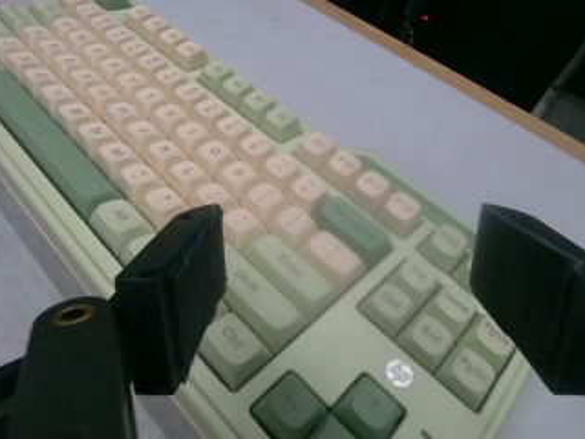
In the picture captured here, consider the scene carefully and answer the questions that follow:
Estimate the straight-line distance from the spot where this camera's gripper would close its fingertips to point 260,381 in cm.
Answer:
6.1

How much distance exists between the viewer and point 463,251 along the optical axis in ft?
0.587

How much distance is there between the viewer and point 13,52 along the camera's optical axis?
23.3 centimetres

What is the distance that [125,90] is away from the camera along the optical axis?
8.97 inches

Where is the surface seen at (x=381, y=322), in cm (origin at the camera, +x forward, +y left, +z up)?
(15.5, -3.5, -4.1)

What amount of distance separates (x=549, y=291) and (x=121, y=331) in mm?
78

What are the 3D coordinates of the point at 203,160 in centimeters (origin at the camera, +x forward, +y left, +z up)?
(19.8, 4.3, 2.9)

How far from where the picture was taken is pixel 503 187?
0.290m

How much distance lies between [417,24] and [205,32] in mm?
1652

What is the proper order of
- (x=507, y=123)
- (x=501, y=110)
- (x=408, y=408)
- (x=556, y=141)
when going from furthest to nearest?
(x=501, y=110)
(x=556, y=141)
(x=507, y=123)
(x=408, y=408)

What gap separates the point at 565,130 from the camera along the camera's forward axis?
140.3 centimetres

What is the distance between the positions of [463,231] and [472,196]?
8.8cm

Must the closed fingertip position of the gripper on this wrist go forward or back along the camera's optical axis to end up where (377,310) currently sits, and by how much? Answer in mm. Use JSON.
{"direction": "forward", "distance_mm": 45}

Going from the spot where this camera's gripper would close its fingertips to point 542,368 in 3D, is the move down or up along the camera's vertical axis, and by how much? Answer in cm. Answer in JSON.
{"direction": "down", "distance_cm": 2.2}

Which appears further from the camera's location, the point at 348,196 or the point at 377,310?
the point at 348,196

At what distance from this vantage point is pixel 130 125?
0.669ft

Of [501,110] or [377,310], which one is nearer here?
[377,310]

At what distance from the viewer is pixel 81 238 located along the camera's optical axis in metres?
0.164

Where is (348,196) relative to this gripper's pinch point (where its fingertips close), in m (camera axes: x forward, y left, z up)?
(0.088, -0.012, 0.018)

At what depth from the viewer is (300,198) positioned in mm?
187

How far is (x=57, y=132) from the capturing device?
193 millimetres

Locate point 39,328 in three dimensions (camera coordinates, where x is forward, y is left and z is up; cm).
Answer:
(6.5, 4.0, -1.7)

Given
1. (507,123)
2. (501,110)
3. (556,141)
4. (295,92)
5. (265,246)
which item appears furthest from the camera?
(501,110)

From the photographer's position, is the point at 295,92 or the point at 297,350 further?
the point at 295,92

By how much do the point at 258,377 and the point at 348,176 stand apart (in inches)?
4.19

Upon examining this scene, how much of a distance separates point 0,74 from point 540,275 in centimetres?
26.1

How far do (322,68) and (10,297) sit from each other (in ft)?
0.987
